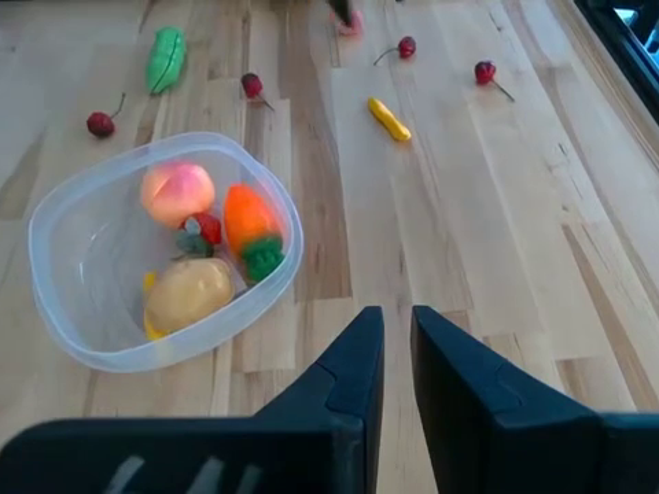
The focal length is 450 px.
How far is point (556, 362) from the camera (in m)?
0.309
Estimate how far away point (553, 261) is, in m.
0.353
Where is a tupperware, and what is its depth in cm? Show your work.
Position in the image: (161, 247)
Edges: (36, 304), (292, 201)
Apparent size = √((292 - 36)² + (304 - 201)²) = 276 px
Actual size ≈ 20.0 cm
Depth = focal length × actual size / apparent size = 450 × 20.0 / 276 = 32.6 cm
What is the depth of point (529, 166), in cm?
40.7
